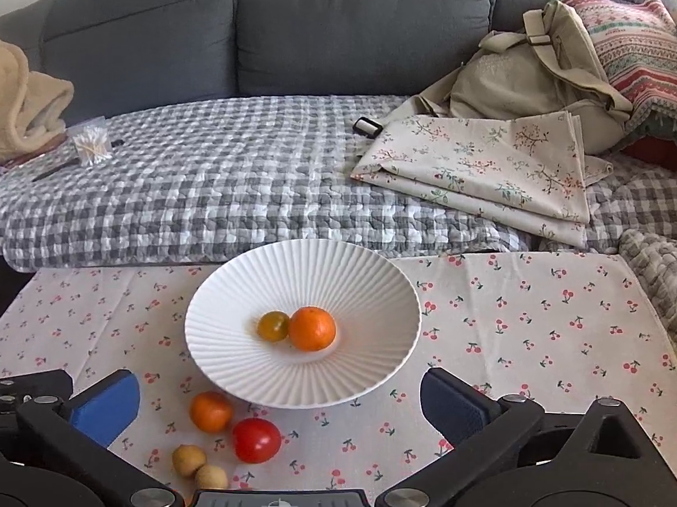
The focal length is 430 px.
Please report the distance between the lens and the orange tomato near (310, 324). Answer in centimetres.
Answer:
Roughly 38.6 centimetres.
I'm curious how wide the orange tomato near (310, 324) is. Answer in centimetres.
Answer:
Roughly 4.2 centimetres.
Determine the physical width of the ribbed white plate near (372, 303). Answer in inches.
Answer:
Roughly 8.4 inches.
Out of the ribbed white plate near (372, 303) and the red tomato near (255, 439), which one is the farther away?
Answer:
The ribbed white plate.
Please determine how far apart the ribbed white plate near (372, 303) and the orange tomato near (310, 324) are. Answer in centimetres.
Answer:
Roughly 7.1 centimetres.
